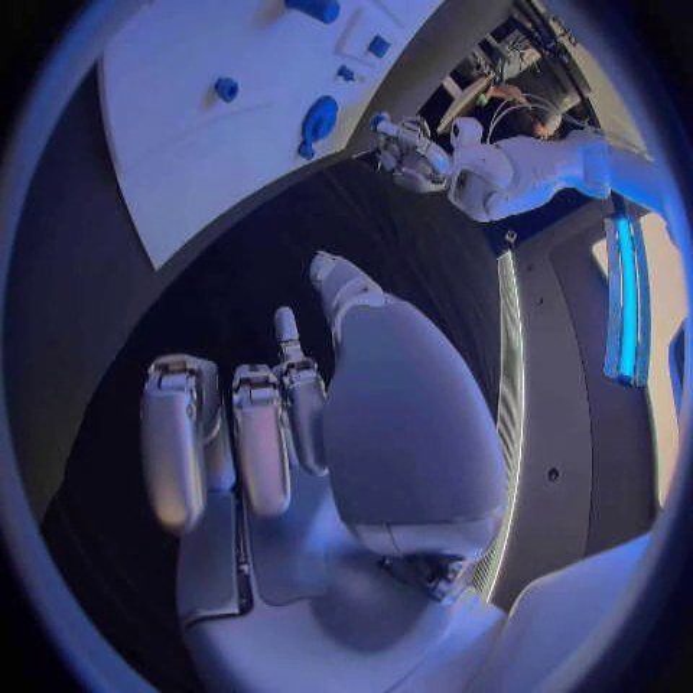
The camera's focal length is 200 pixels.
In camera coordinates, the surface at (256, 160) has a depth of 0.18 m.
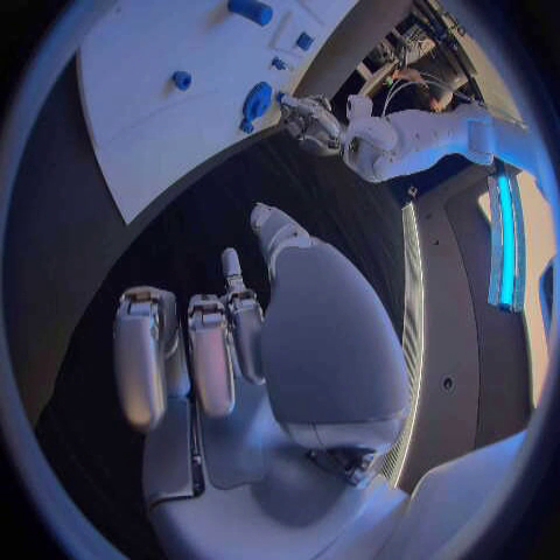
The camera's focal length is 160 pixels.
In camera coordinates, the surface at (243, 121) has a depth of 0.22 m.
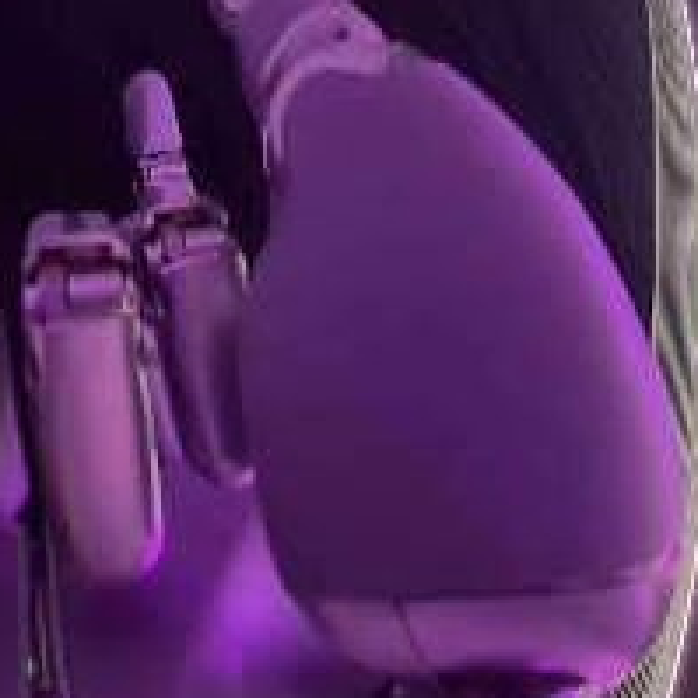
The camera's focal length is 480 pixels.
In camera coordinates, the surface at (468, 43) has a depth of 1.00 m.
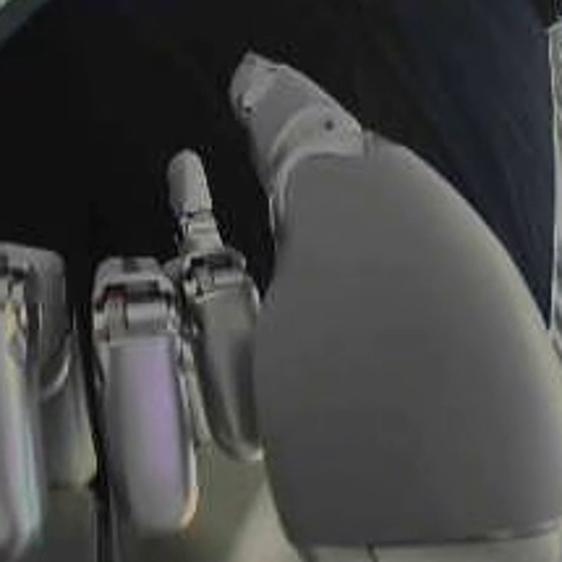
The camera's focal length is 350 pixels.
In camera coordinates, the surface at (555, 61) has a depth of 1.74 m.
